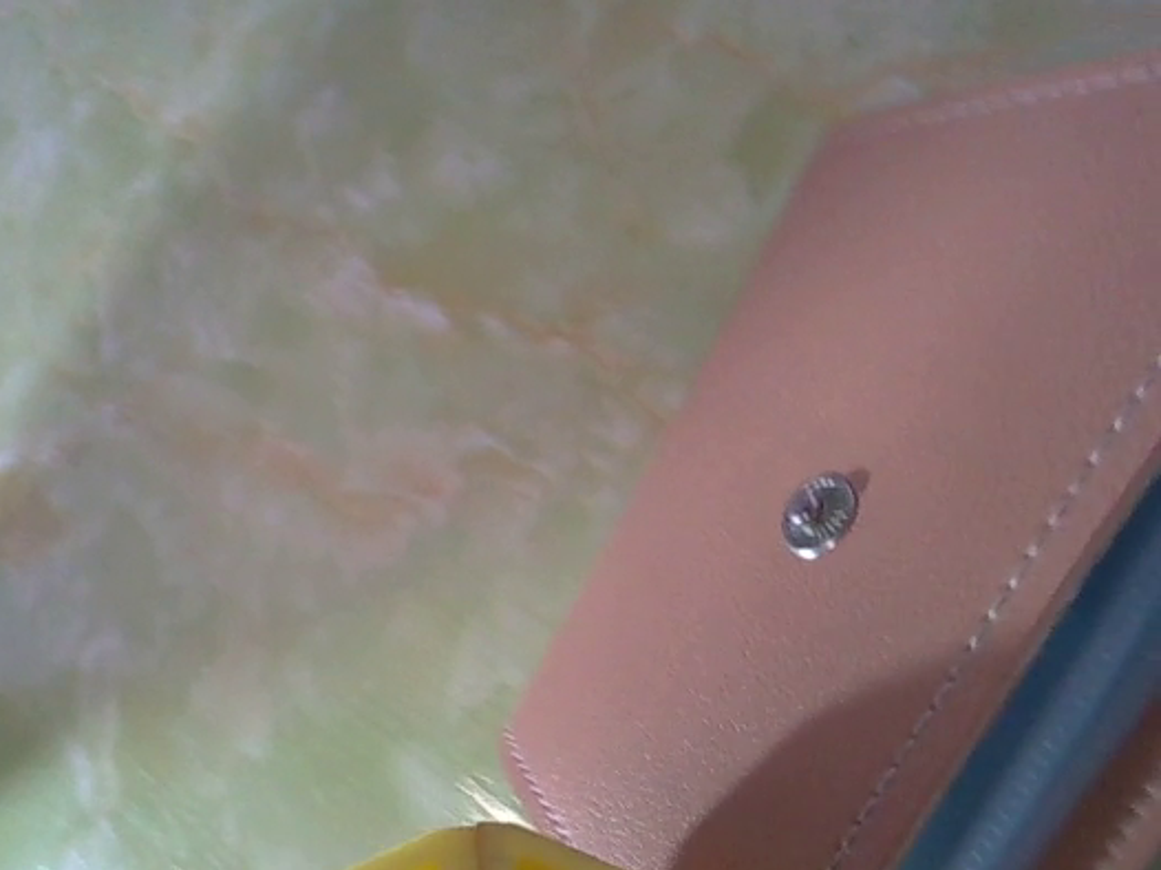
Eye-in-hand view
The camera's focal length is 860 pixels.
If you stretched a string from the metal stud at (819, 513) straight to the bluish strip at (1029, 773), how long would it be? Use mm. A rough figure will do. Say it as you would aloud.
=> Forty-two millimetres.
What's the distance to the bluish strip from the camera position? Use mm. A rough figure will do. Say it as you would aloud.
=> One hundred six millimetres.
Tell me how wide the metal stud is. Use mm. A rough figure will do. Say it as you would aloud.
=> Eleven millimetres.
